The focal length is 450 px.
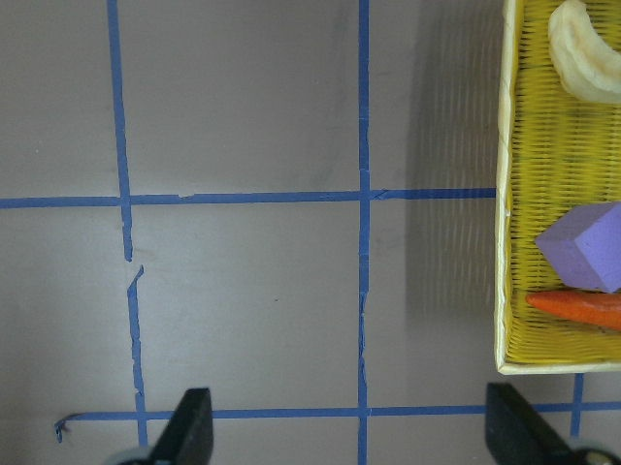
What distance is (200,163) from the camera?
0.452m

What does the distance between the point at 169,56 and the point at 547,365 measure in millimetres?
457

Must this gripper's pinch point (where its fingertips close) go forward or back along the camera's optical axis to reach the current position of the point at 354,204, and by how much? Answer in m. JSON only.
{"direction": "forward", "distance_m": 0.298}

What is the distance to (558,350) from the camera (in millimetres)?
425

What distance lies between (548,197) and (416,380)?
234 millimetres

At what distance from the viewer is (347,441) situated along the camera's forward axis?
1.635 ft

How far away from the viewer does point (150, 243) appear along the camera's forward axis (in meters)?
0.464

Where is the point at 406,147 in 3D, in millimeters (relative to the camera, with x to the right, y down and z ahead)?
(94, -86, 450)

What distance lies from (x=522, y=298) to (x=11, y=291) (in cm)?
53.2

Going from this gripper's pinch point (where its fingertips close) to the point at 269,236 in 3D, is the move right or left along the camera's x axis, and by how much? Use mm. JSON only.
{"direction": "left", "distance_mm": 56}

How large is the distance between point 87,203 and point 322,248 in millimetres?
243

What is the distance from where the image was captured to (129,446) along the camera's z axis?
49.9 cm

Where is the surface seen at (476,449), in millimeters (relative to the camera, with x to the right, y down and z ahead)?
(184, 240, 500)

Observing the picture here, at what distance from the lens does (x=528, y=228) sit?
17.77 inches

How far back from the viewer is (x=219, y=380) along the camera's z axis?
487 millimetres

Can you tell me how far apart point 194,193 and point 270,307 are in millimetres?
142

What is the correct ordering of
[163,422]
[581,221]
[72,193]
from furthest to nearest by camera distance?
[163,422], [72,193], [581,221]

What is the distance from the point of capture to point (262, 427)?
1.626ft

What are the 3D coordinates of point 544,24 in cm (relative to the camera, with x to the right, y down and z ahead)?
(22.1, -19.9, 42.5)

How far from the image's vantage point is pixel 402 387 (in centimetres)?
48.9

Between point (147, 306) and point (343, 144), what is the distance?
0.264m

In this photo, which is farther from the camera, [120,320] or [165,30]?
[120,320]

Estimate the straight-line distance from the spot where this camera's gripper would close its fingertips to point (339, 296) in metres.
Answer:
0.313

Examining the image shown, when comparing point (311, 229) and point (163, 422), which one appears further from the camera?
point (163, 422)

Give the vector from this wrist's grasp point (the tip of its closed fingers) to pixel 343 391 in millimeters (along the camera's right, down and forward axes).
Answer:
(23, 114, 329)

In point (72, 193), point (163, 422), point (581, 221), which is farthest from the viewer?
point (163, 422)
